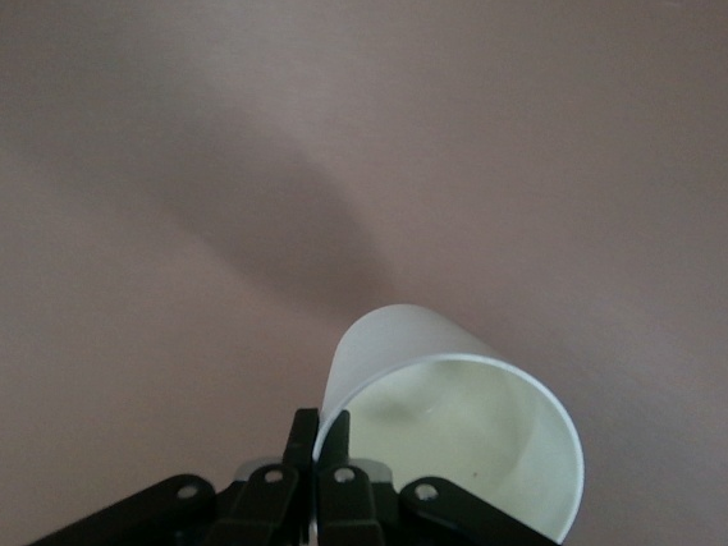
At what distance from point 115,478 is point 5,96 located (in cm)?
23.9

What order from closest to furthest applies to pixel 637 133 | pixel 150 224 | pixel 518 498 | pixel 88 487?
pixel 518 498 → pixel 637 133 → pixel 150 224 → pixel 88 487

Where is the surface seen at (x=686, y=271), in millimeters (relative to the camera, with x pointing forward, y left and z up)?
(272, -176, 1)

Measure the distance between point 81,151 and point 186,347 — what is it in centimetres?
12.8

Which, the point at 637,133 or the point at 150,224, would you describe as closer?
the point at 637,133

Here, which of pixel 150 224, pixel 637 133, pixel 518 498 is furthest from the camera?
pixel 150 224

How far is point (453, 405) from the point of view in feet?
0.70

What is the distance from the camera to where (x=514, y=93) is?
261 mm

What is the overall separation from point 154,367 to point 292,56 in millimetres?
198

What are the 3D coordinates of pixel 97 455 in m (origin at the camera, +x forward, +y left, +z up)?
(0.309, 0.169, -0.116)

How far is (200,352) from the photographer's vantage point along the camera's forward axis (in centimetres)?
29.4

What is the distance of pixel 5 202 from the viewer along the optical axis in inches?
11.21

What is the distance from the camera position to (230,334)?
291 millimetres

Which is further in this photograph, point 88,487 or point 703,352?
point 88,487

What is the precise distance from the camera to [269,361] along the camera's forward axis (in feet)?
0.96

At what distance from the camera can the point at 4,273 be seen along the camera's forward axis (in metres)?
0.29

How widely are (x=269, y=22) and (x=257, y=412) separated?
0.22m

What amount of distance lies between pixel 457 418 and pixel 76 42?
11.00 inches

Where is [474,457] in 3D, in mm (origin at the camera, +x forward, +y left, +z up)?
(183, -40, -68)

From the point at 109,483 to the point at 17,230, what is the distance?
0.551 feet

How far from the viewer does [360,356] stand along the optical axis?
0.534ft

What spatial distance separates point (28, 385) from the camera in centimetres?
30.4

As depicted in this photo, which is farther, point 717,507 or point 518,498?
point 717,507
